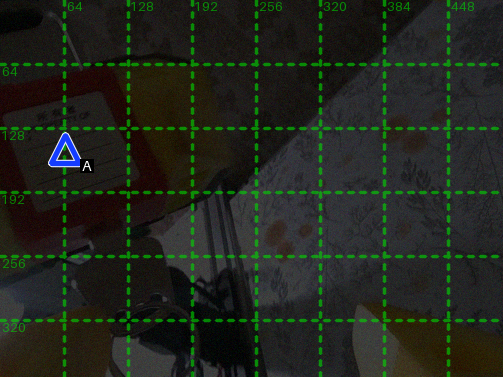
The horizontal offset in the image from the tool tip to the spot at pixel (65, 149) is 1.6 inches left.
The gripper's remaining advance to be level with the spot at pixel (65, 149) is 0.8 inches.
